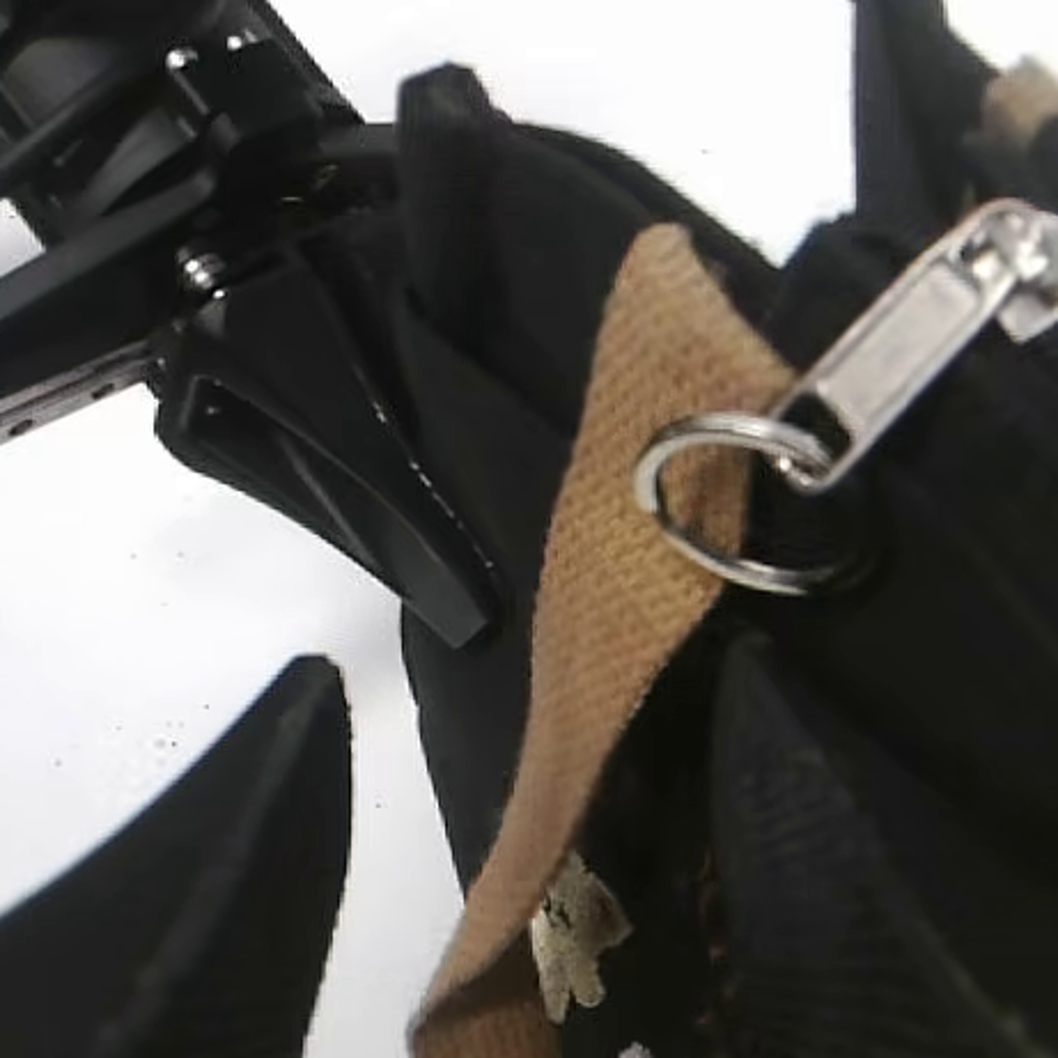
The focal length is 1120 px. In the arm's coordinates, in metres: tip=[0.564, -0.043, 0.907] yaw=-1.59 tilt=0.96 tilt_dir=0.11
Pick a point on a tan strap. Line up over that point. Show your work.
Tan strap: at (609, 577)
Spot straight below the gripper: (611, 887)
Offset right in the picture ≈ 0.006 m
Offset up in the picture ≈ 0.029 m
Picture right, in the arm's axes = (cos(yaw), sin(yaw)) = (cos(-1.59), sin(-1.59)) = (-0.019, -1.000)
Picture up, in the arm's axes = (-sin(yaw), cos(yaw)) = (1.000, -0.019)
Move = offset right · picture right + offset up · picture up = 0.006 · (-0.019, -1.000) + 0.029 · (1.000, -0.019) = (0.029, -0.007) m
Goal = tip + move = (0.564, -0.043) + (0.029, -0.007) = (0.593, -0.050) m
Length of the move = √(0.029² + (-0.007)²) = 0.030 m
Lined up already (within 0.02 m)? 0.030 ≥ 0.02, so no
